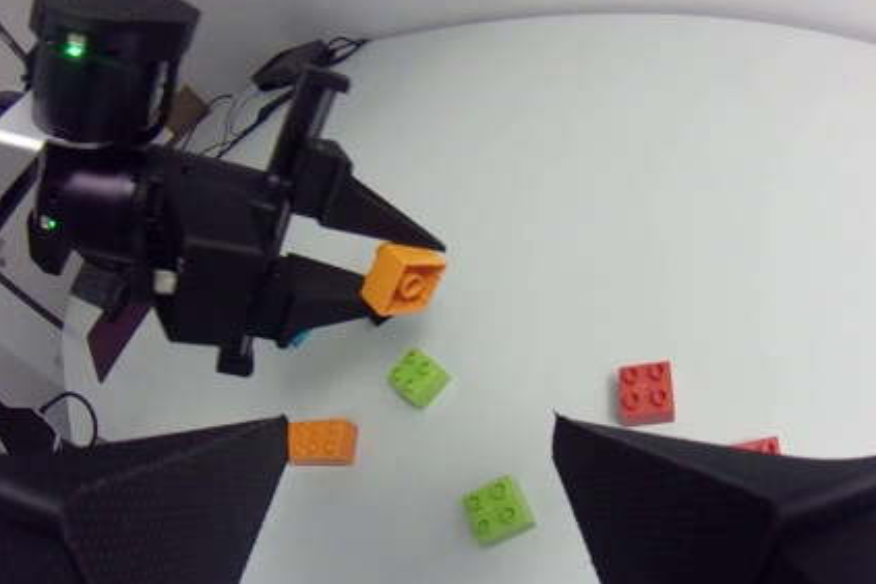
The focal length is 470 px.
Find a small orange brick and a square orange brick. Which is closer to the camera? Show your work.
Small orange brick: at (324, 438), depth ≈ 33.4 cm
Square orange brick: at (406, 270), depth ≈ 23.7 cm
Depths: 23.7 < 33.4
Closer: square orange brick
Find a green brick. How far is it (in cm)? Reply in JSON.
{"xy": [498, 514], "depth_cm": 24.4}
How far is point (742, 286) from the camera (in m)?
0.262
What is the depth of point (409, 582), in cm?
26.0
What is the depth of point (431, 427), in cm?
32.0
